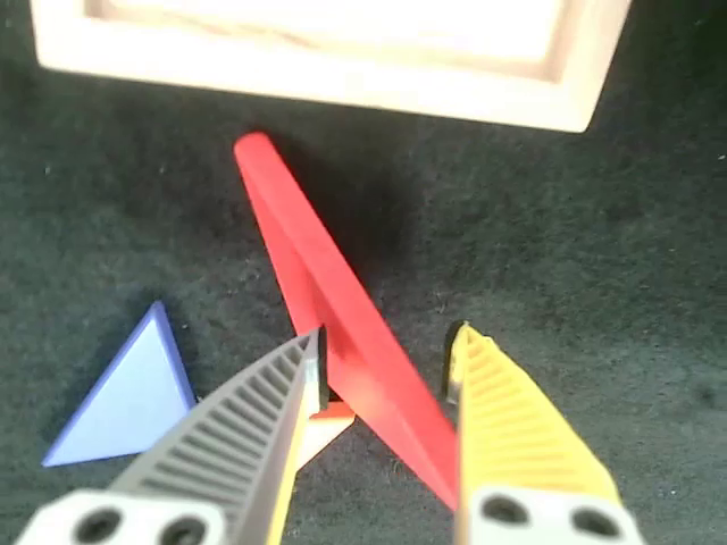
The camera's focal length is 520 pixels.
- I'm wondering how far the violet-blue triangle at (126, 392) is from the surface at (110, 332). A rough figure will do.
- 2 cm
- I need to know which of the surface at (265, 491) and the violet-blue triangle at (126, 392) is farther from the camera.
- The violet-blue triangle at (126, 392)
- Identify whichever of the surface at (596, 496) and the surface at (64, 287) lies farther from the camera.
- The surface at (64, 287)
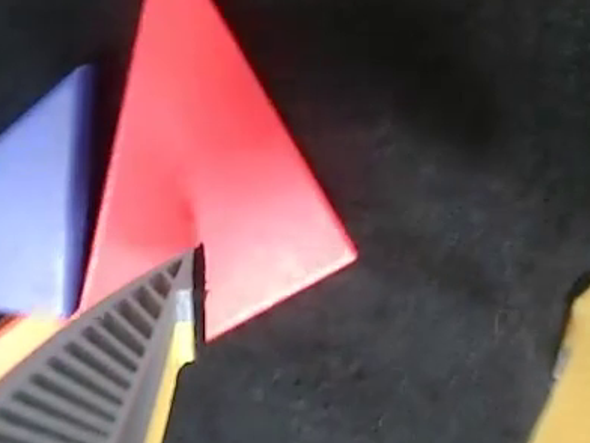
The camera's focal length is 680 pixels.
- I'm wondering how far the surface at (447, 183) is from the red triangle at (202, 160). A rough figure will do.
- 5 cm
- Identify whichever of the red triangle at (202, 160) and the surface at (383, 317) lies farther from the camera.
- The surface at (383, 317)
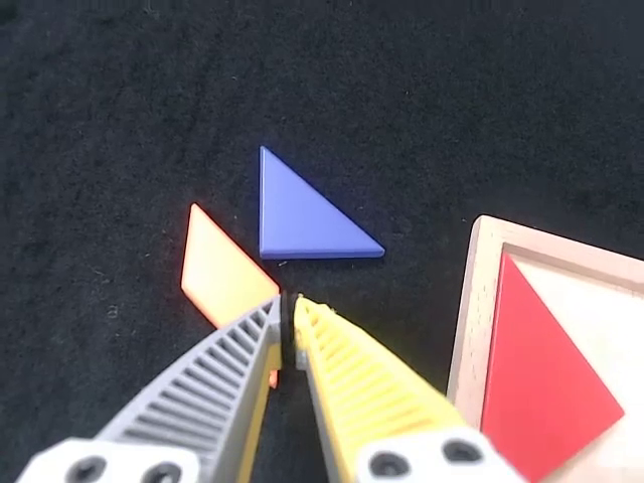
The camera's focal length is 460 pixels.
- I'm wondering how far the red triangle at (543, 373) is from the black counter at (102, 101). A rough figure will do.
- 22 cm
- Identify whichever of the red triangle at (543, 373) and the black counter at (102, 101) lies farther from the camera.
- The black counter
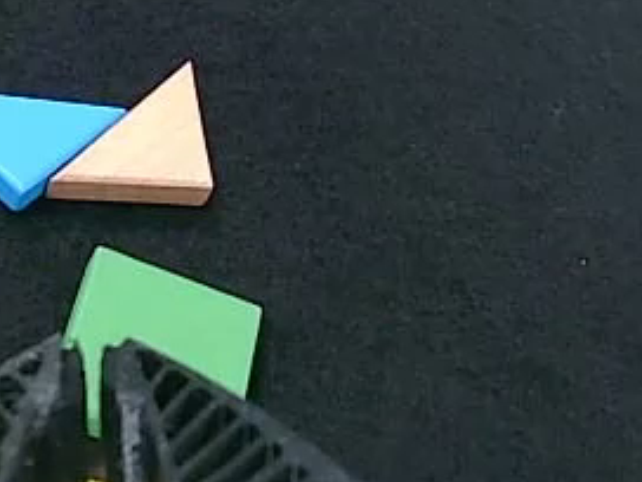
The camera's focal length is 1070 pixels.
- I'm wondering how far the green square at (173, 322) is from the surface at (215, 409). A rough figure will do.
- 8 cm
